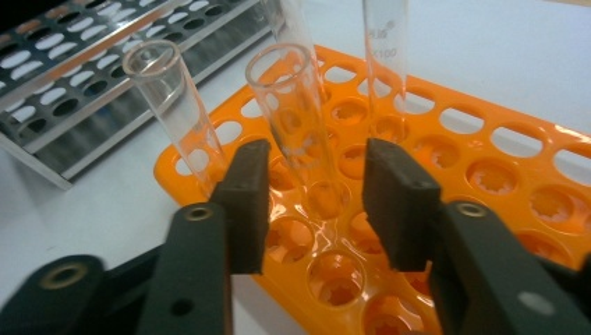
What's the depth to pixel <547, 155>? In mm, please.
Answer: around 115 mm
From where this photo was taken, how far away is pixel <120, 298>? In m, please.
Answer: around 0.064 m
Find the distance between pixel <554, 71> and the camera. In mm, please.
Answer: around 205 mm
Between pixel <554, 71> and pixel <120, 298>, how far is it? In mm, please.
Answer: around 273 mm
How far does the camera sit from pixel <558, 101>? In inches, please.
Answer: around 7.5 in
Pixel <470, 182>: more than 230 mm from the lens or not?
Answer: no
